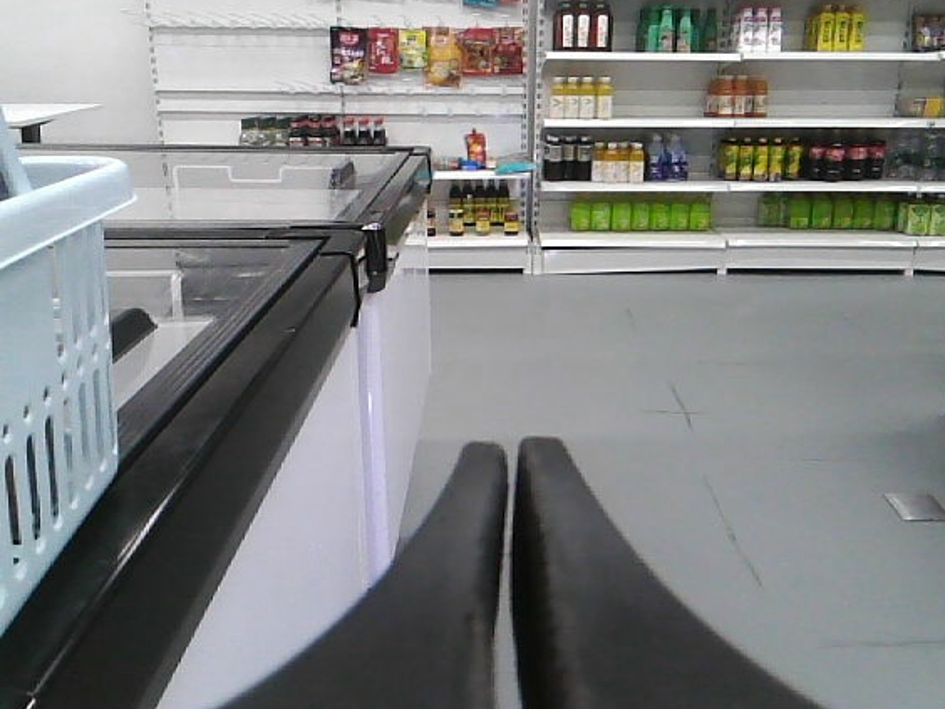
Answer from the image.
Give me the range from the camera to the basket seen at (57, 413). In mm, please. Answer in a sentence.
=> In this image, the depth of the basket seen at (57, 413) is roughly 328 millimeters.
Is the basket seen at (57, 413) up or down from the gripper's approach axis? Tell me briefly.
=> It's down in the gripper's frame.
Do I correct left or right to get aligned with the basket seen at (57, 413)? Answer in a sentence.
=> The lateral correction needed for the basket seen at (57, 413) is to the left.
